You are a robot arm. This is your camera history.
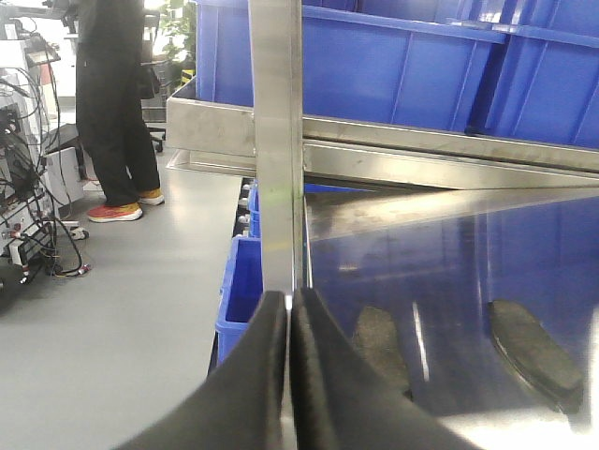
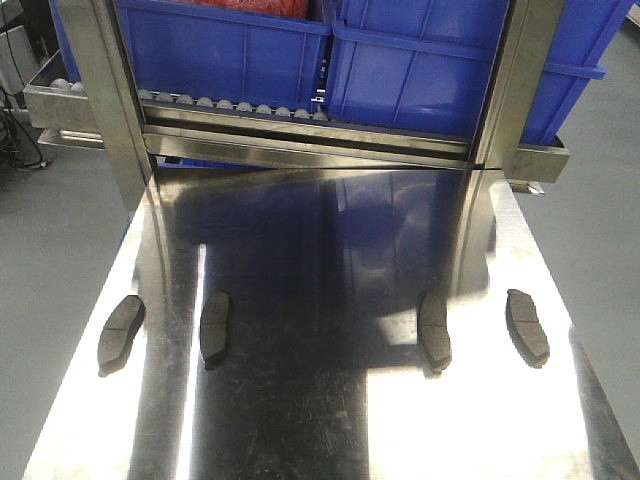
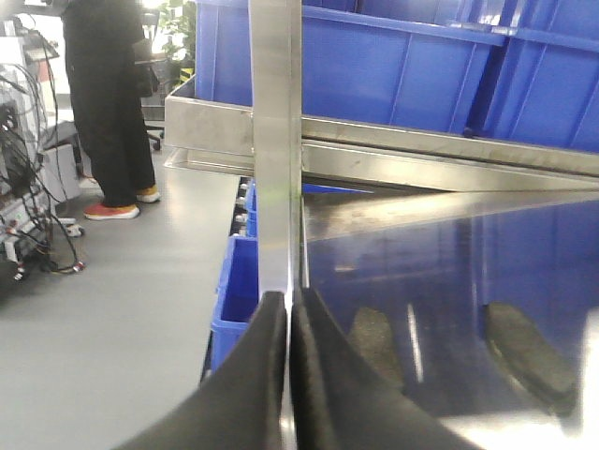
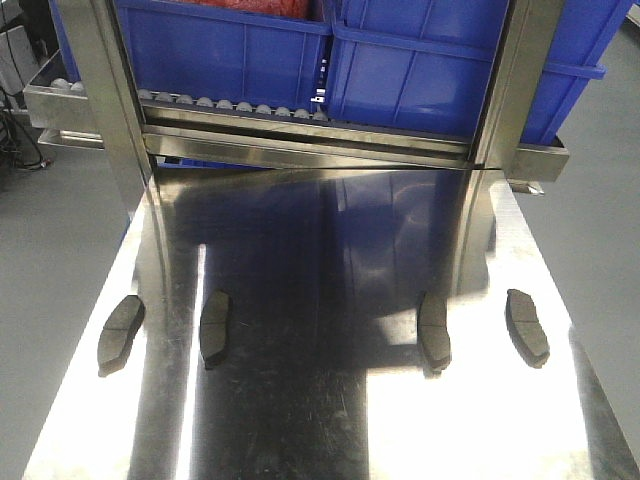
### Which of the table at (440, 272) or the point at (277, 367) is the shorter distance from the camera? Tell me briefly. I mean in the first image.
That would be the point at (277, 367).

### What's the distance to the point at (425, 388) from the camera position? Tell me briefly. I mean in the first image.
Around 31.0 cm.

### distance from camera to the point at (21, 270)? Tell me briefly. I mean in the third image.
Its depth is about 186.6 cm.

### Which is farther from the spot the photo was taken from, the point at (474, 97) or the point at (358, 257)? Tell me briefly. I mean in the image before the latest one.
My answer is the point at (474, 97).

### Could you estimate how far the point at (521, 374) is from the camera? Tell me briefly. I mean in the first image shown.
Looks like 32.2 cm.

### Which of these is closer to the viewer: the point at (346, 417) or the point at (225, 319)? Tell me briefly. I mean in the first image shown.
That's the point at (346, 417).

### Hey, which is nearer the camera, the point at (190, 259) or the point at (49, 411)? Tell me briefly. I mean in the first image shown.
The closer one is the point at (49, 411).

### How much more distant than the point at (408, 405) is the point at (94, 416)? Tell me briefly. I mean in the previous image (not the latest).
121.6 cm farther.

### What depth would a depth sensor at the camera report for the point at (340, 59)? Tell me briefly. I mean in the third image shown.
Approximately 71.6 cm.

